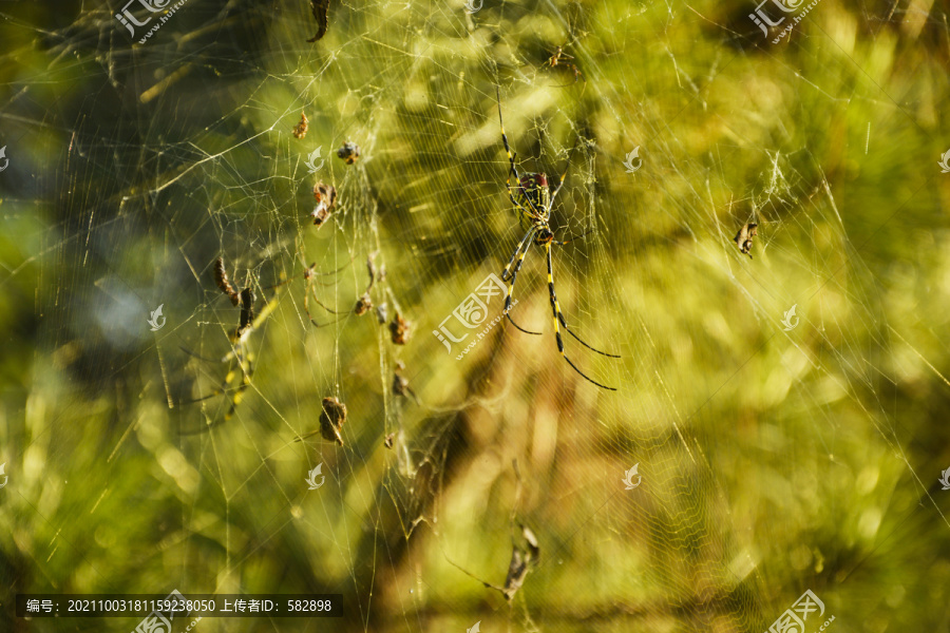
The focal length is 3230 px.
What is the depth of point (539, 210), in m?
1.005
